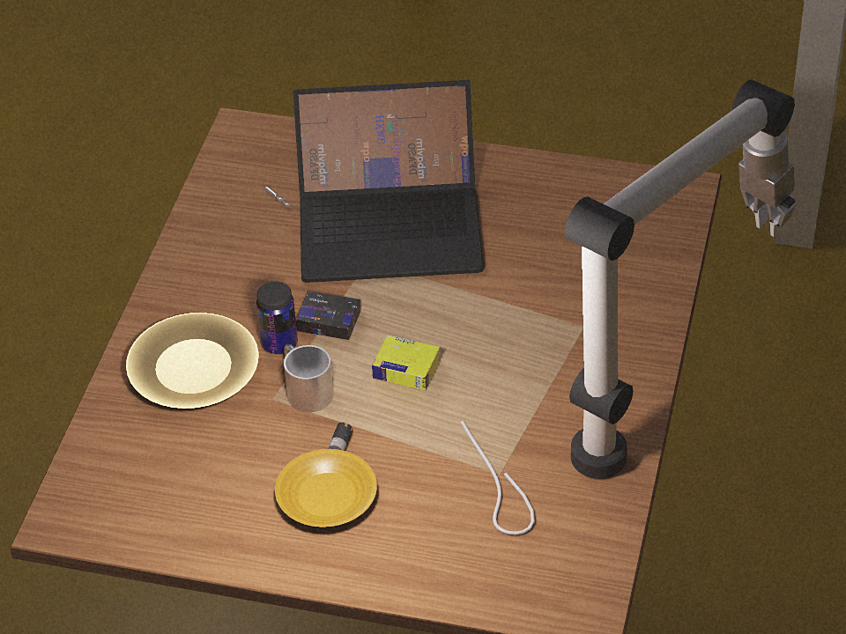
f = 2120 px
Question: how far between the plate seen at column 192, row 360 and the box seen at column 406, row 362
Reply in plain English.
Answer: approx 1.2 feet

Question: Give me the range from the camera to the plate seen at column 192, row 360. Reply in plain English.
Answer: Approximately 11.3 feet.

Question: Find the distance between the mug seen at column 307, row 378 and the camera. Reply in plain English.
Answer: Roughly 10.9 feet from the viewpoint.

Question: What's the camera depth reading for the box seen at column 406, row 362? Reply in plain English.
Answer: I'd say 11.2 feet.

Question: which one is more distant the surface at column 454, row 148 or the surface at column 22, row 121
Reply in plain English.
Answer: The surface at column 22, row 121.

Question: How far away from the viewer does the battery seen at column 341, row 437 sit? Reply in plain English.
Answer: I'd estimate 10.8 feet.

